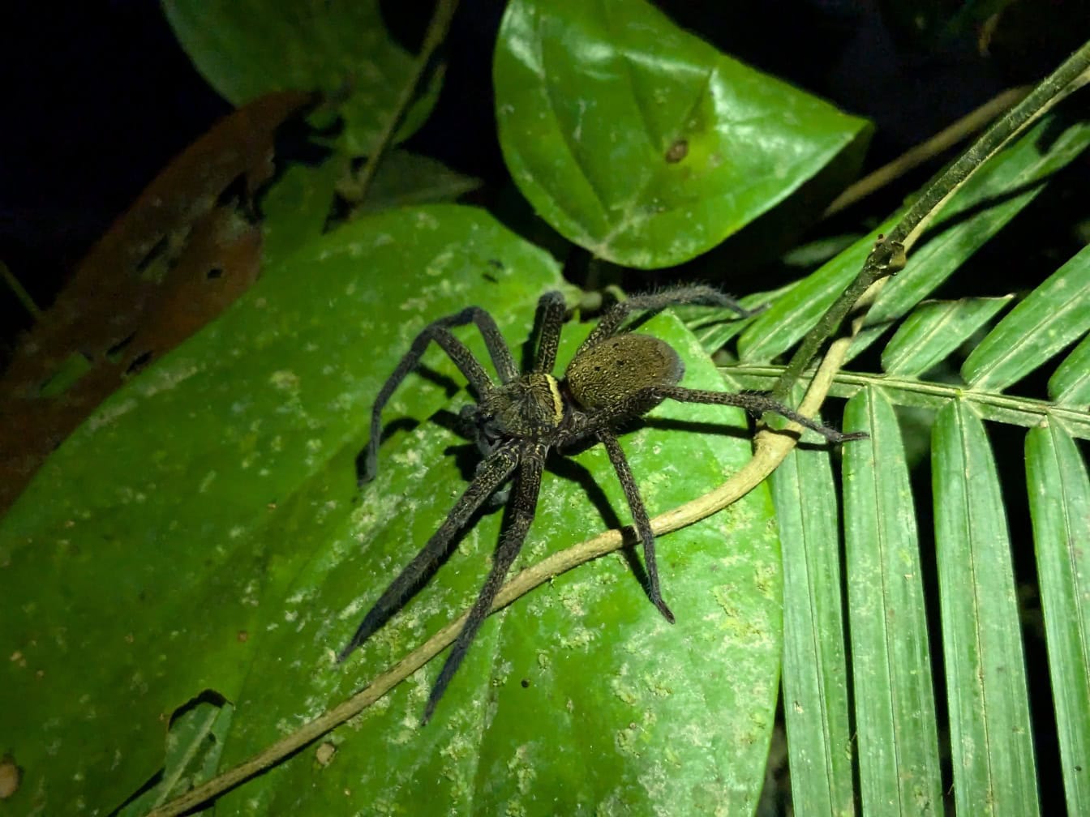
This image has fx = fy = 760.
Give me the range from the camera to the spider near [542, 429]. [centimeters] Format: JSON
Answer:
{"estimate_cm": 16.7}
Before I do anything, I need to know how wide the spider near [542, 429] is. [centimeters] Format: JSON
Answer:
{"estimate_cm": 8.0}
